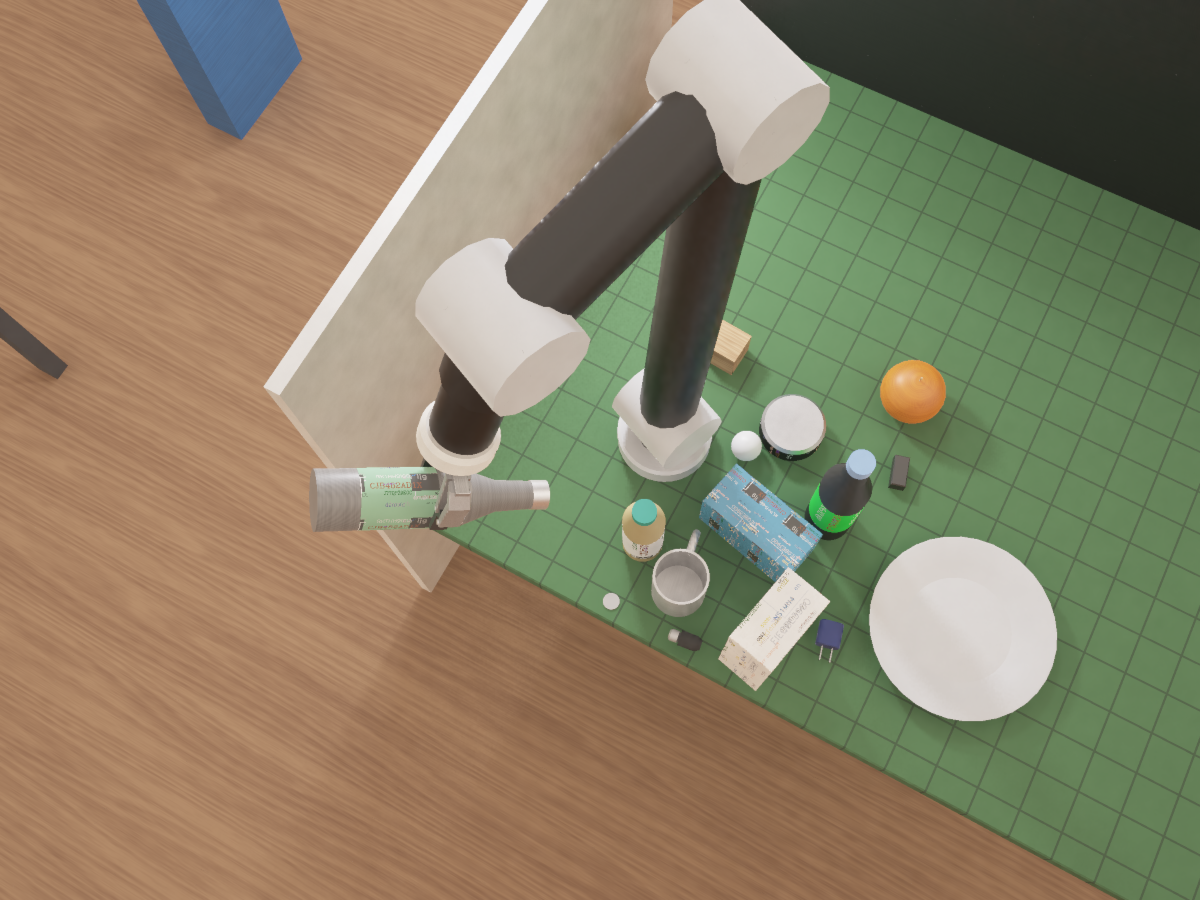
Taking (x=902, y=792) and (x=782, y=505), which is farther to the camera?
(x=902, y=792)

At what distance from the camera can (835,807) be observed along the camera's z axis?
78.04 inches

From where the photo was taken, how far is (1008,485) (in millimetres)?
1502

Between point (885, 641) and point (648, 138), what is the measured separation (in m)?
0.809

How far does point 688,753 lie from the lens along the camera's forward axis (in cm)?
201.7

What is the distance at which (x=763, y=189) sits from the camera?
1654mm

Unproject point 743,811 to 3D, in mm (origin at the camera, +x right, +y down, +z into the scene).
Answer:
(248, 626, 1983)

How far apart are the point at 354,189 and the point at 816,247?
1163mm

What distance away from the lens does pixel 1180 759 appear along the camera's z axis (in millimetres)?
1385

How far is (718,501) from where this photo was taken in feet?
4.657

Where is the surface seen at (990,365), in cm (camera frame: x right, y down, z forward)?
(53.1, -11.5, 155.8)

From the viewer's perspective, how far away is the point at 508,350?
33.29 inches

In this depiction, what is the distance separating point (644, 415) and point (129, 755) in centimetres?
123.8

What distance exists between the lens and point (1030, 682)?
1400mm

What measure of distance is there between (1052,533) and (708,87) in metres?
0.904

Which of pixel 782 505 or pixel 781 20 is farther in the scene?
pixel 781 20
